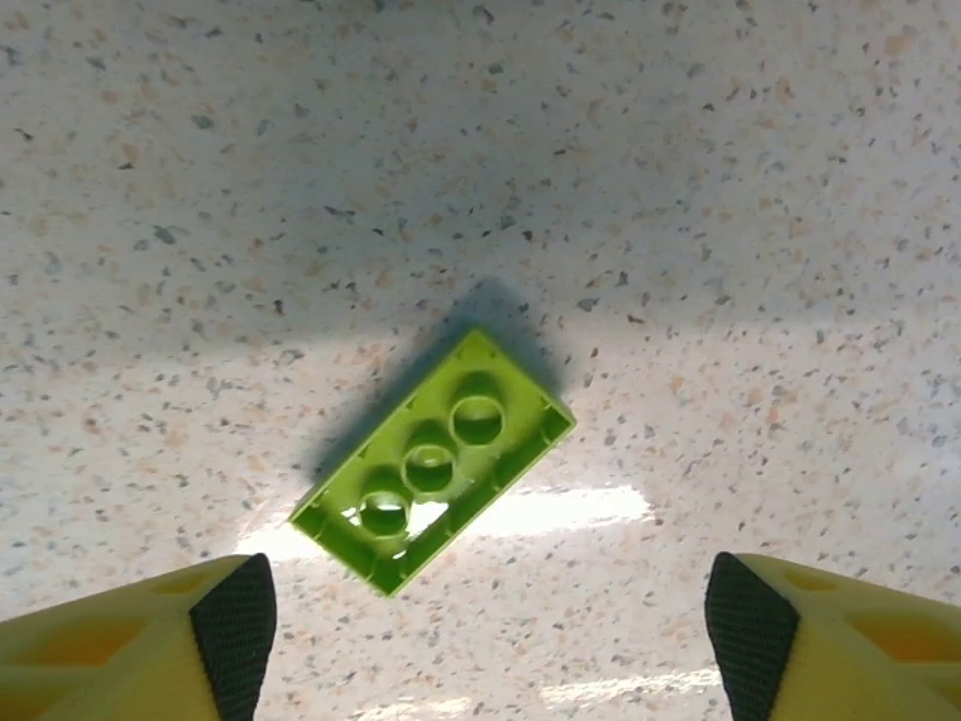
lens-to-green lego distance = 5.4 in
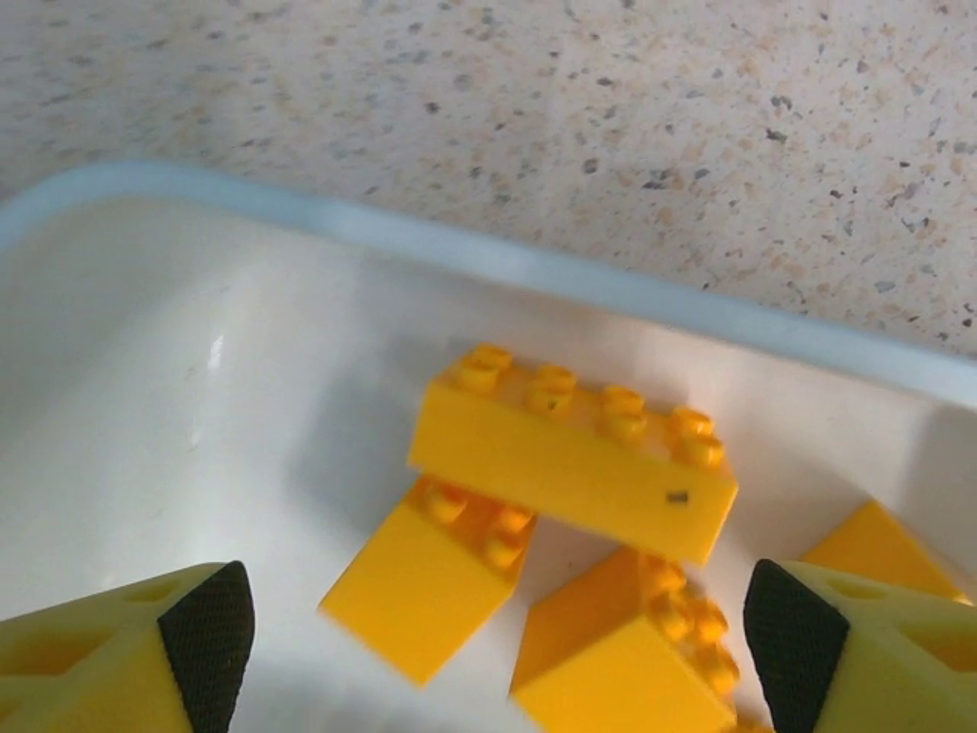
lens-to-yellow brick @ (x=619, y=469) distance = 4.6 in
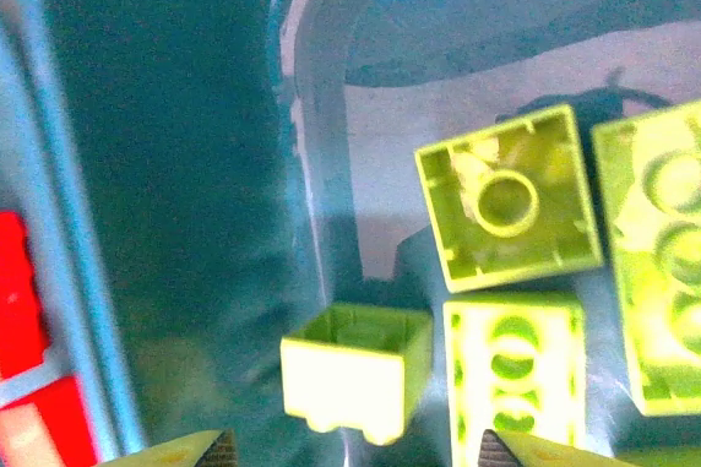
lens-to-light green lego @ (x=507, y=194) distance = 4.2 in
